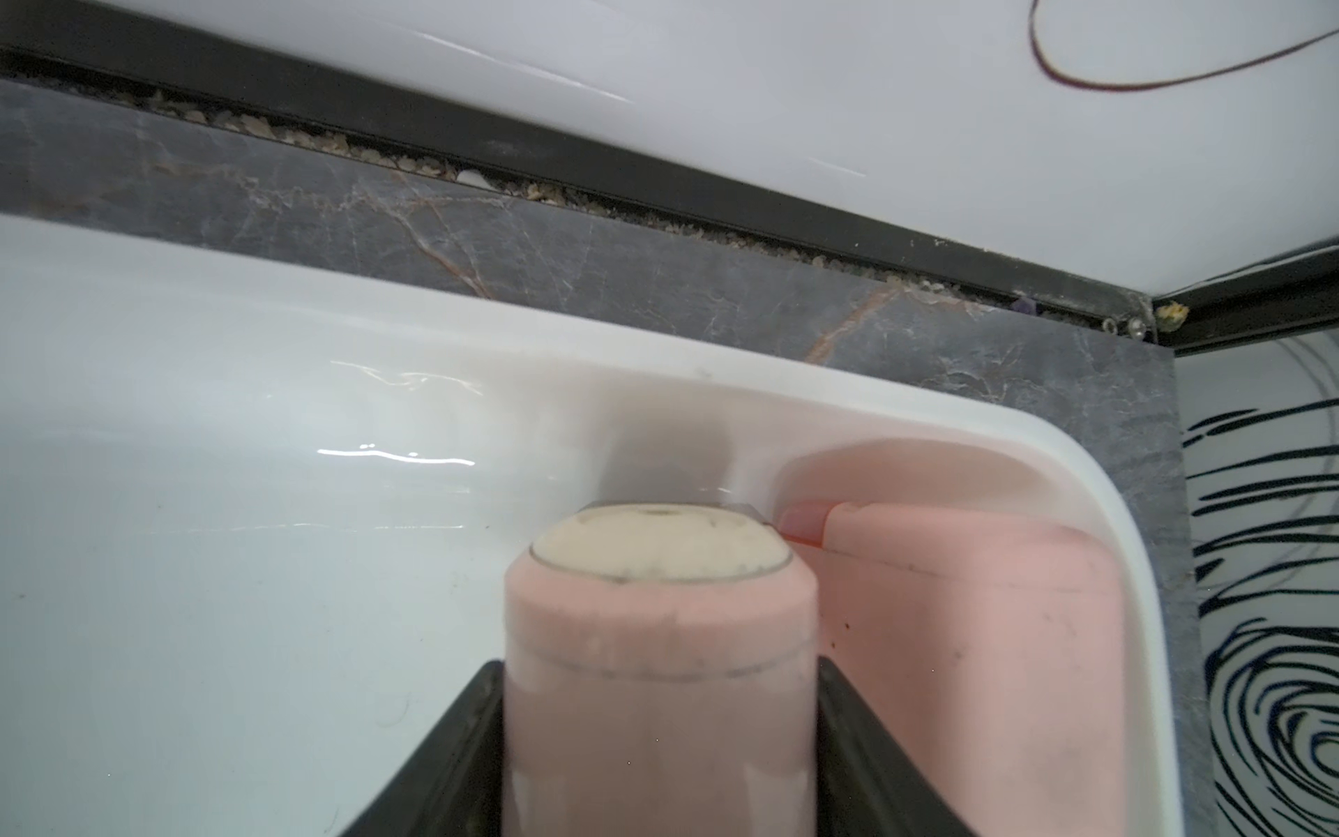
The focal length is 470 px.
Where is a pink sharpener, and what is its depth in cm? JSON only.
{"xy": [659, 615], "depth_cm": 6.5}
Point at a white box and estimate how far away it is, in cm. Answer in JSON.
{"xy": [797, 392], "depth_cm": 10.2}
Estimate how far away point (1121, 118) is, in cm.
17.4
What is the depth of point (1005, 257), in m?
0.252
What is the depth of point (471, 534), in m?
0.140
